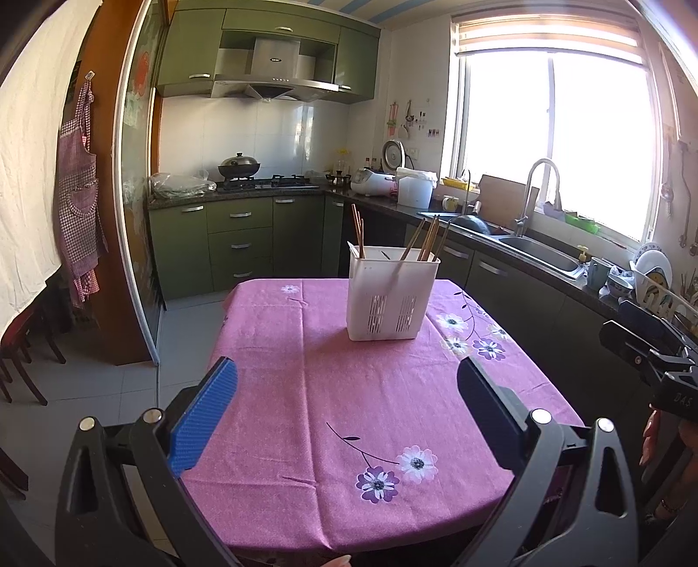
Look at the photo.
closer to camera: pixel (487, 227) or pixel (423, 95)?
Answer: Pixel (487, 227).
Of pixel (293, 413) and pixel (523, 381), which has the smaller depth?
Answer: Pixel (293, 413).
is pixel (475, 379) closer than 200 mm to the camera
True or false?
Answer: True.
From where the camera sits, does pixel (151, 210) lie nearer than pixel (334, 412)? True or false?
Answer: False.
